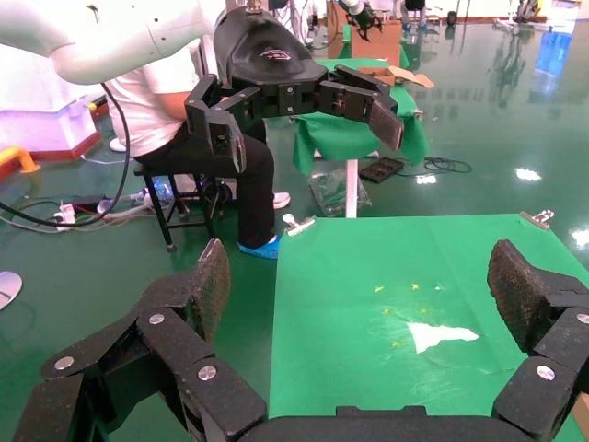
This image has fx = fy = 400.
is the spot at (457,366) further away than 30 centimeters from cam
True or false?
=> true
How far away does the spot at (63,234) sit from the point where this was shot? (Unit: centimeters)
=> 229.0
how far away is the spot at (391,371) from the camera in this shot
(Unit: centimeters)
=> 57.7
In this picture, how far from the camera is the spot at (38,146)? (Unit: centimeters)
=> 306.7
